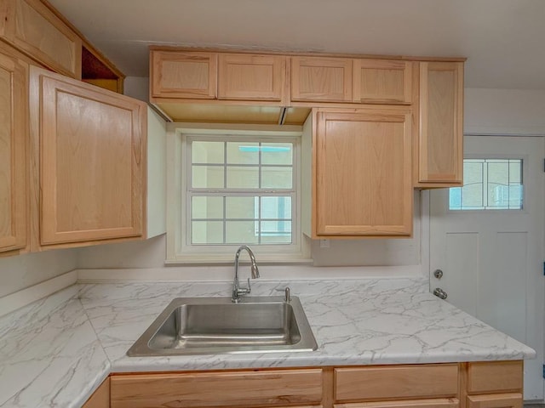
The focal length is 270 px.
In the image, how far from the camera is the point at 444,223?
1.84 meters

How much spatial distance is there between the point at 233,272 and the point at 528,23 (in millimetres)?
1947

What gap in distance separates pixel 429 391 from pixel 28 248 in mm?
1669

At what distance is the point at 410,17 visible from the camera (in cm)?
118

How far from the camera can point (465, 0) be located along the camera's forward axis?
3.54ft

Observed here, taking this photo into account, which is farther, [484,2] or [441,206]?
[441,206]

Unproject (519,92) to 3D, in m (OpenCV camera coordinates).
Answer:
(1.74, -0.79, 1.88)

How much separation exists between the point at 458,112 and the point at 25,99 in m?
2.00

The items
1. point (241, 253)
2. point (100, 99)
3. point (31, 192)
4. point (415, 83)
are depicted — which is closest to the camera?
point (31, 192)

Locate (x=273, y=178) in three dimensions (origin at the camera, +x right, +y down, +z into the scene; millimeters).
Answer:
(9, -178, 1899)

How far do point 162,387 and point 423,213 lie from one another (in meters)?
1.77

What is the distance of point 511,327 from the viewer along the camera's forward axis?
1.89 metres

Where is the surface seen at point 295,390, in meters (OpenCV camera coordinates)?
(0.09, 0.72, 1.03)

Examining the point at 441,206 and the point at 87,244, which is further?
the point at 441,206

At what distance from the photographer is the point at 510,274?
6.19 ft

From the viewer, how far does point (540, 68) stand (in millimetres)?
1607

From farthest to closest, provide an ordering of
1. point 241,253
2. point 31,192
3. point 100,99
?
point 241,253
point 100,99
point 31,192

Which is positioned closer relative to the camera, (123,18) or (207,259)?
(123,18)

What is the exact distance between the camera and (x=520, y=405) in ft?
3.60

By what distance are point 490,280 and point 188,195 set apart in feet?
7.18

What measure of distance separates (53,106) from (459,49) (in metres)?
1.94

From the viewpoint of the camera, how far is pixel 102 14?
117 cm

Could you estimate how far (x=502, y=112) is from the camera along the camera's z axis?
187 cm
